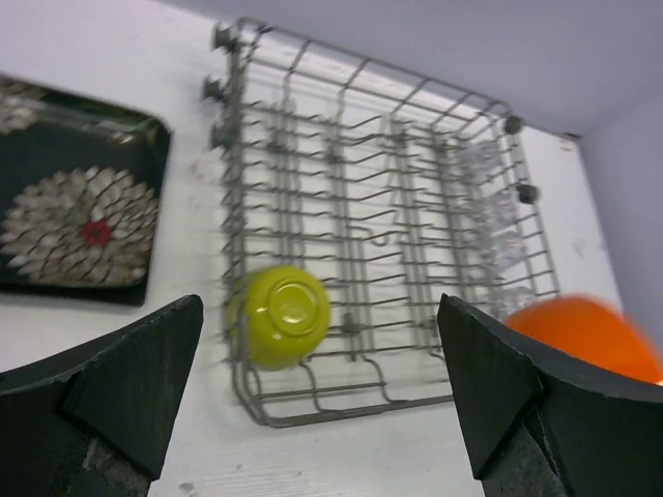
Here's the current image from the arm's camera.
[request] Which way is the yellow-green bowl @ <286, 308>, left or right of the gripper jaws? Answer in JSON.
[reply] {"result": "left"}
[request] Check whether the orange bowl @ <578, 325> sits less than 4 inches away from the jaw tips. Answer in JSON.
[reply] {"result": false}
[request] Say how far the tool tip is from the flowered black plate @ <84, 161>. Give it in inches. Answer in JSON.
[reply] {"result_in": 14.4}
